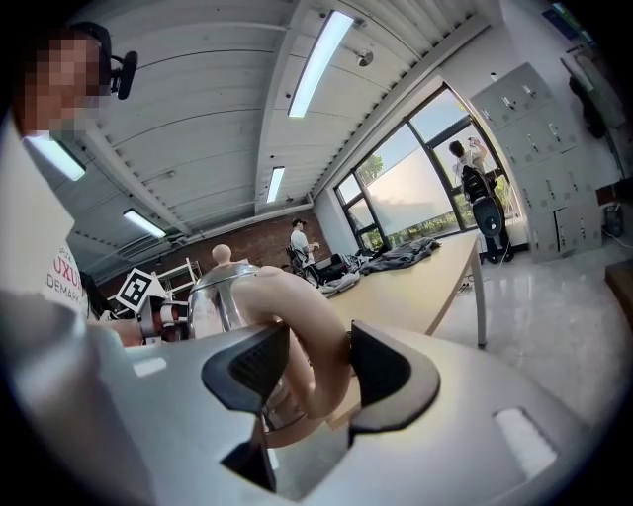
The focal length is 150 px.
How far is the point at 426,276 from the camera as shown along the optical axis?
1.525ft

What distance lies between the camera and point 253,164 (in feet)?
7.712

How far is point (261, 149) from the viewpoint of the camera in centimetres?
186.2

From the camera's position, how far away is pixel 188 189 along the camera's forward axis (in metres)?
2.021

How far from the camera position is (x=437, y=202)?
209.2cm

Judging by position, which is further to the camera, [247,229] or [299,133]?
[247,229]

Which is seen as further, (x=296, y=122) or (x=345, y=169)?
(x=345, y=169)

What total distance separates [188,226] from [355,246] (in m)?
4.441

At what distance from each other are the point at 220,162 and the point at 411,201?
3424mm

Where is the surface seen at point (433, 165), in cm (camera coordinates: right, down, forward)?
(184.8, -138.5, 189.9)

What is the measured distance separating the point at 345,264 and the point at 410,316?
55.4 cm

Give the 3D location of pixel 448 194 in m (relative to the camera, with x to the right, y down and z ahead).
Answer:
(2.050, -0.896, 1.874)

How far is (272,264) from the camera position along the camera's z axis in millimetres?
3997

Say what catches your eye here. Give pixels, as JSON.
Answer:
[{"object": "cream handle", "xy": [298, 335]}]

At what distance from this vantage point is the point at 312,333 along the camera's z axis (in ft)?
0.279

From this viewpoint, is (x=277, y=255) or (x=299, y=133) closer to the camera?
(x=299, y=133)

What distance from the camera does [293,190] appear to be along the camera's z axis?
158.09 inches

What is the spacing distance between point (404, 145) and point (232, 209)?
3.993 m
